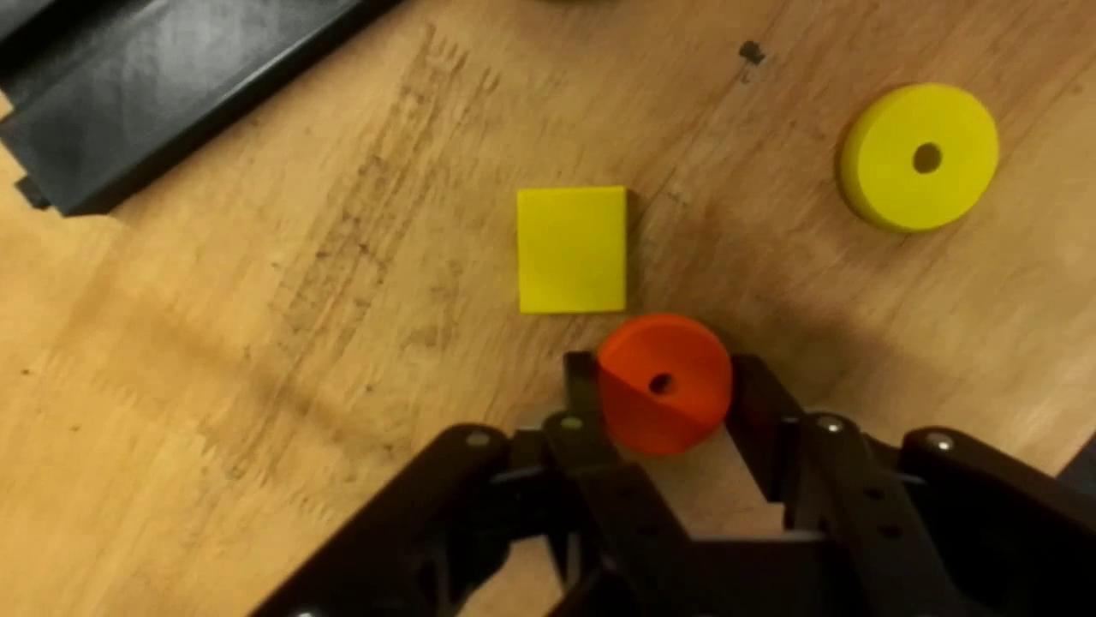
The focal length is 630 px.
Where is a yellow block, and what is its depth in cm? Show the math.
Pixel: (573, 249)
Edge pixels: (571, 188), (571, 313)
Span in pixels = 313 − 188 = 125 px
Real span ≈ 3.2 cm
Distance = focal length × real span ÷ span in pixels = 630 × 3.2 ÷ 125 = 16.1 cm
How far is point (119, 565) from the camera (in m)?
0.187
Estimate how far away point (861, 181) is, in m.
0.159
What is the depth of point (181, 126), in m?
0.147
